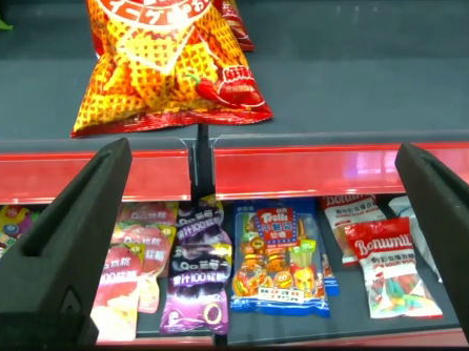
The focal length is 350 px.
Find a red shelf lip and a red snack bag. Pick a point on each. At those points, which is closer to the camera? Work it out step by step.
Red shelf lip: pixel (293, 171), depth ≈ 26.6 cm
Red snack bag: pixel (380, 239), depth ≈ 65.3 cm
Compare the depths: 26.6 < 65.3
Closer to the camera: red shelf lip
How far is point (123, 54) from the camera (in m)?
0.231
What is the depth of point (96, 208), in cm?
9.4
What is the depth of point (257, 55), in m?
0.363
